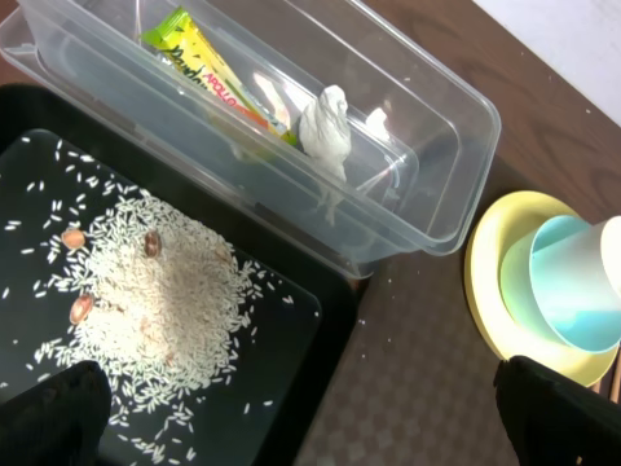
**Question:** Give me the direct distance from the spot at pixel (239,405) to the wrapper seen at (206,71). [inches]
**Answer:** 9.7 inches

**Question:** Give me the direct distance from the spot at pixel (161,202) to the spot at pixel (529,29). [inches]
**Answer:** 18.9 inches

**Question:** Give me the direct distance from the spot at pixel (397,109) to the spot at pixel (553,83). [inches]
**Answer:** 11.7 inches

